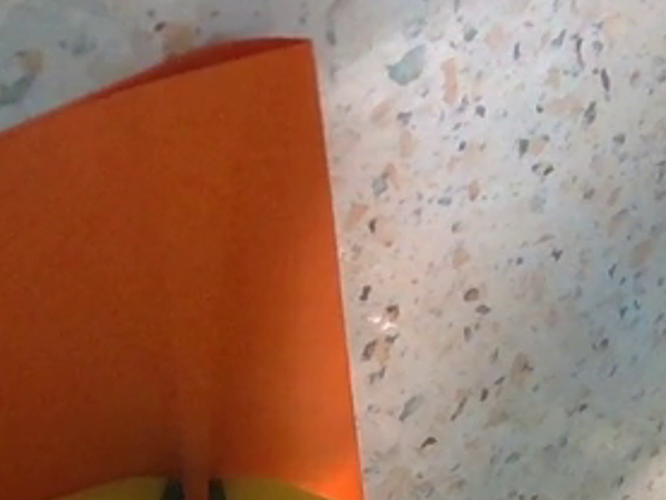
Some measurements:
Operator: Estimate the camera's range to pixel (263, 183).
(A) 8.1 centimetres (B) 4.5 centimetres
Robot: (A) 8.1 centimetres
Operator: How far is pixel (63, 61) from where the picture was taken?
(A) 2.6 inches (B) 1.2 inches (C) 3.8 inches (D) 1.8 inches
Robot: (A) 2.6 inches
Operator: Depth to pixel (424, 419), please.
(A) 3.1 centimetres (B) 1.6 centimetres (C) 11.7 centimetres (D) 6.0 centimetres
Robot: (C) 11.7 centimetres
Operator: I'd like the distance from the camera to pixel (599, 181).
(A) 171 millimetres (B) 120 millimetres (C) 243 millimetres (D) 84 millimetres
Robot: (B) 120 millimetres
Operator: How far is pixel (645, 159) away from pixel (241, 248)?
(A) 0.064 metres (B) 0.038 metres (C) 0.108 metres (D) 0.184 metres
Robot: (A) 0.064 metres
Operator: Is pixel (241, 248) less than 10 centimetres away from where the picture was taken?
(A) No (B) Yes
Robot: (B) Yes
